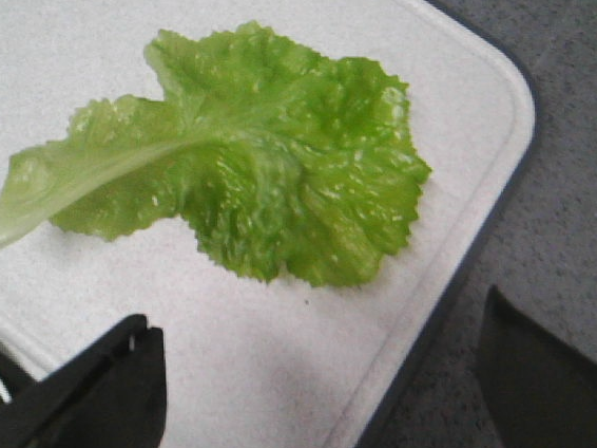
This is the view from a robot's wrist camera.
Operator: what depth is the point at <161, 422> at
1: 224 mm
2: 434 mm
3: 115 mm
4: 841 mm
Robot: 3
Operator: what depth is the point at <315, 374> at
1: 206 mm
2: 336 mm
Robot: 1
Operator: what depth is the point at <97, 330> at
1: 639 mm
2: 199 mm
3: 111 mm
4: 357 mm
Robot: 2
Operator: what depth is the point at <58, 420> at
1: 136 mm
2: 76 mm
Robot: 2
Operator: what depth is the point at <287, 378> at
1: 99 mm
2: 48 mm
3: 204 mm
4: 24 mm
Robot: 3
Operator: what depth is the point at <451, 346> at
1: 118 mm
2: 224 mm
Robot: 2
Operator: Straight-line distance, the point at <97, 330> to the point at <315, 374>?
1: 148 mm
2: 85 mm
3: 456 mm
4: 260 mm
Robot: 2
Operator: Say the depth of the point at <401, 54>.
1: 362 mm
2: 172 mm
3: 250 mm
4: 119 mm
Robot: 3
